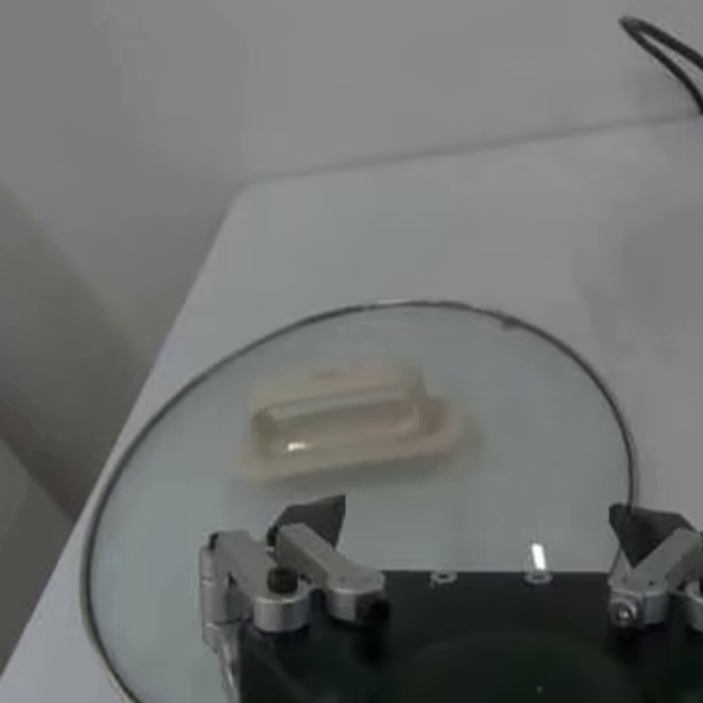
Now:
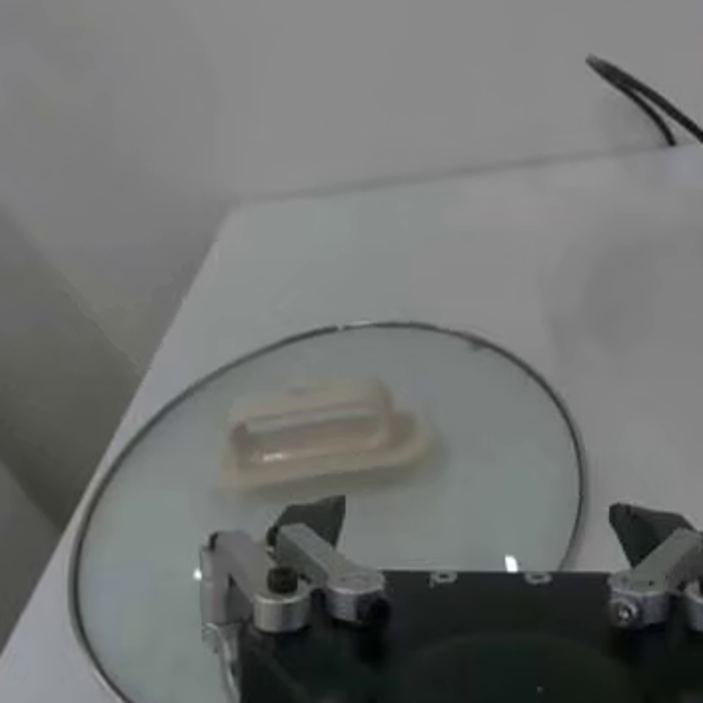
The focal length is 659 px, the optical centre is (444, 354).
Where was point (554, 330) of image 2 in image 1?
[591, 308]
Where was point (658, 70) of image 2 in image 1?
[692, 35]
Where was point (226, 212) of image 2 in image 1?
[239, 192]
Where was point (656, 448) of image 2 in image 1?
out of view
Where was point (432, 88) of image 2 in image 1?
[453, 57]
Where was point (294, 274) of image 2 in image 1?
[312, 254]
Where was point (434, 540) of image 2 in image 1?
[472, 533]
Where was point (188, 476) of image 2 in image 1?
[206, 465]
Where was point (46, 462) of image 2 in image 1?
[59, 452]
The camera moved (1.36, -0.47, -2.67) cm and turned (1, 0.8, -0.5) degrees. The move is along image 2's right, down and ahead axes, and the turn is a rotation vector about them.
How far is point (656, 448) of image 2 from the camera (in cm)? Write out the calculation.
Match in image 1: out of view, so can't triangulate
Depth by eye ~ 37.1 cm
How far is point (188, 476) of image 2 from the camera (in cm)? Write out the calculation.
Match in image 1: (206, 465)
Lens distortion: small
With the camera's turn undone = (206, 465) rotated by (-1, -0.8, 0.5) degrees = (194, 475)
Disparity in x = 194 - 188 = 6 px, too small to triangulate
Depth by eye ~ 39.5 cm
